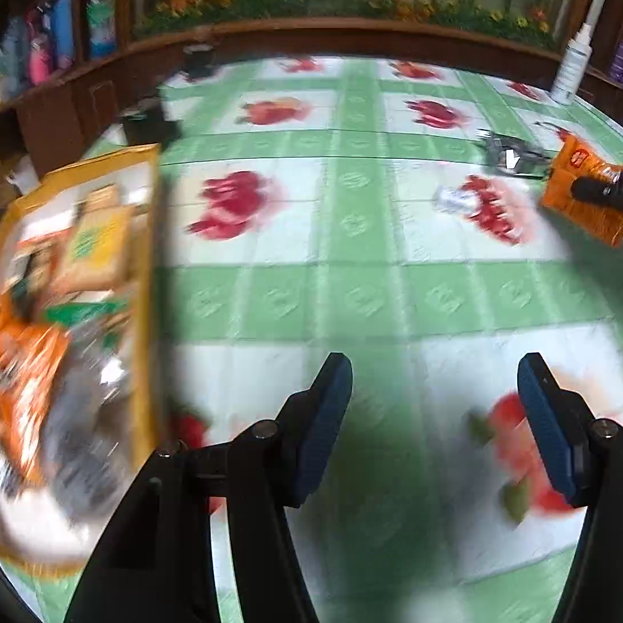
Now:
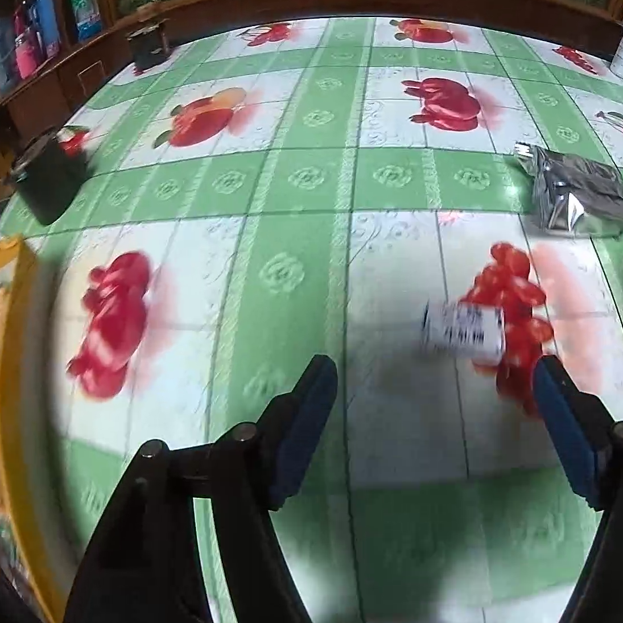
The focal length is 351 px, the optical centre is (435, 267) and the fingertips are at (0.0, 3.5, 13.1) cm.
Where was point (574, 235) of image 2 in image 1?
[515, 174]
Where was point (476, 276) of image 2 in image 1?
[461, 186]
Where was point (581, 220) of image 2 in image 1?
[517, 164]
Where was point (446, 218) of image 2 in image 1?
[441, 163]
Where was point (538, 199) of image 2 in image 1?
[492, 156]
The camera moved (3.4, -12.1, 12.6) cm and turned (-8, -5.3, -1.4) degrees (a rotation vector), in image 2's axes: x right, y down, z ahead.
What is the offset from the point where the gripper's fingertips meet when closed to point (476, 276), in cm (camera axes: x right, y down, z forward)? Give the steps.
Same point in image 1: (461, 186)
Lens distortion: small
Corrected for the turn = (461, 186) rotated by (8, 5.3, 1.4) degrees = (499, 132)
Disparity in y = 132 − 276 = -144 px
Pixels from centre = 132 − 267 = -135 px
Depth = (focal length × move down − pixels from centre × move ahead) / disparity = (351 × (-12.1) − (-135) × 12.6) / (-144) = (-4247.1 − (-1701)) / (-144) = -2546.1 / (-144) = 17.7 cm
Right of the camera = (x − centre x) × depth / focal length = (476 − 435) × 17.7 / 351 = 2.1 cm
Down from the camera = (y − centre y) × depth / focal length = (276 − 267) × 17.7 / 351 = 0.5 cm
Offset = (right, down, depth) − fingertips = (2.1, 0.5, 17.7) − (0.0, 3.5, 13.1) = (2.1, -3.0, 4.6) cm
Between the fingers? no
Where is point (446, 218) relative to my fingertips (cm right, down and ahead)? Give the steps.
Same point in image 1: (441, 163)
Lens distortion: small
Corrected for the turn = (441, 163) rotated by (8, 5.3, 1.4) degrees = (478, 107)
Disparity in y = 107 − 218 = -111 px
Pixels from centre = 107 − 267 = -160 px
Depth = (focal length × move down − pixels from centre × move ahead) / disparity = (351 × (-12.1) − (-160) × 12.6) / (-111) = (-4247.1 − (-2016)) / (-111) = -2231.1 / (-111) = 20.1 cm
Right of the camera = (x − centre x) × depth / focal length = (446 − 435) × 20.1 / 351 = 0.6 cm
Down from the camera = (y − centre y) × depth / focal length = (218 − 267) × 20.1 / 351 = -2.8 cm
Offset = (right, down, depth) − fingertips = (0.6, -2.8, 20.1) − (0.0, 3.5, 13.1) = (0.6, -6.3, 7.0) cm
Between the fingers? no
